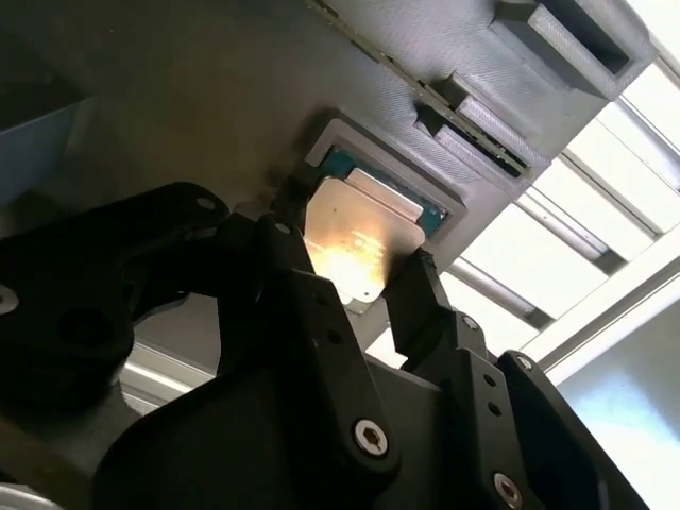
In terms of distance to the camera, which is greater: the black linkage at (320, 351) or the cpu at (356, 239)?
the cpu

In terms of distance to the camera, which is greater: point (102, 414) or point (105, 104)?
point (105, 104)

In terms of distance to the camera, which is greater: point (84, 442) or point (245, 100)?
point (245, 100)

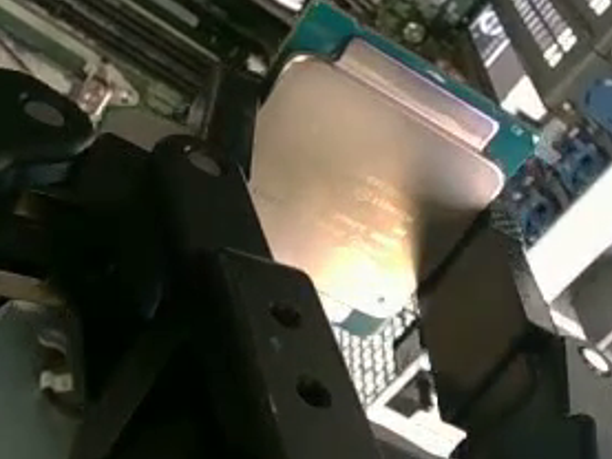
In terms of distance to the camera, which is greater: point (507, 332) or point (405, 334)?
point (405, 334)

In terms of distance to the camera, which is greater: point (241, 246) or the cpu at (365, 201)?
the cpu at (365, 201)

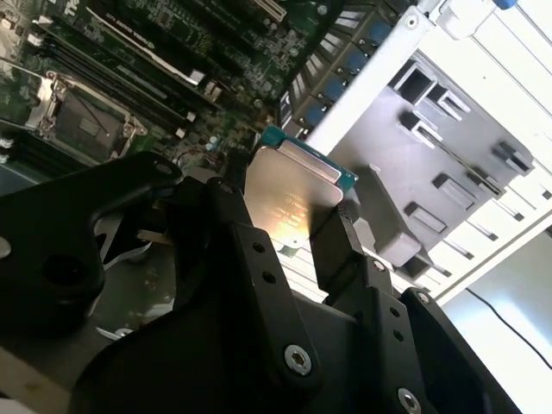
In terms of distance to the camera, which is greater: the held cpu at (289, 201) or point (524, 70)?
point (524, 70)

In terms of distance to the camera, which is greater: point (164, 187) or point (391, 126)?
point (391, 126)

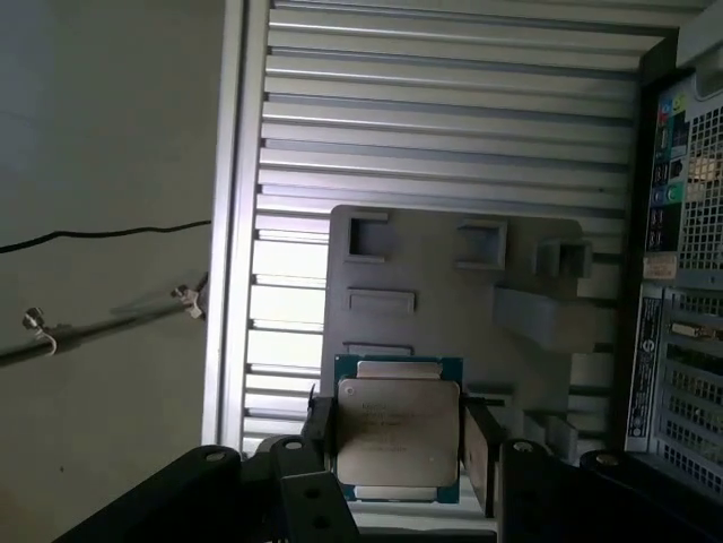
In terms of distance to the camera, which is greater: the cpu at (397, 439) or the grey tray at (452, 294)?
the grey tray

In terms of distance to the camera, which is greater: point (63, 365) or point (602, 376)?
point (63, 365)

